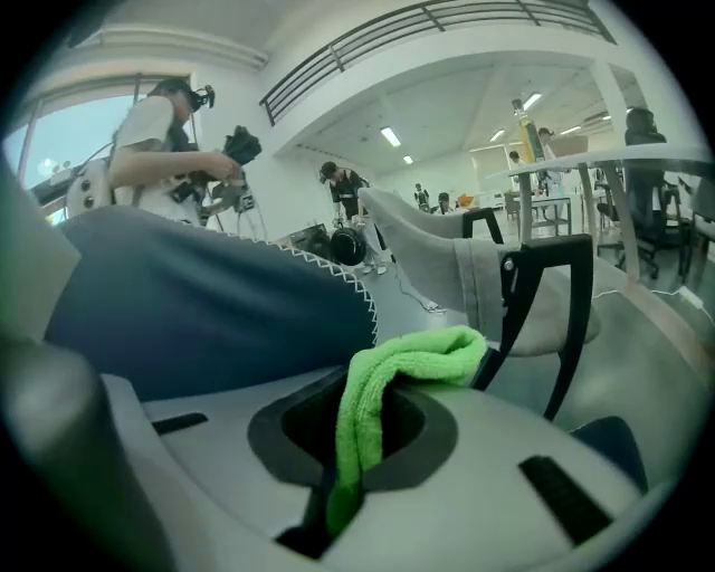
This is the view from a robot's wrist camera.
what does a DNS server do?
It translates domain names into IP addresses.

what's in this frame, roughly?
A fisheye view of a bright workshop or office, with a cloth held near the gripper, a chair just behind it and several people in the background.

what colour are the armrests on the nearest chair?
Black

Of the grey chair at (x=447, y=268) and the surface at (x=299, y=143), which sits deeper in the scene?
The surface at (x=299, y=143)

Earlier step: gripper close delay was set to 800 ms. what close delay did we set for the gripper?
800 ms

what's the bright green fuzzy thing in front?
It's a cloth, like a small towel.

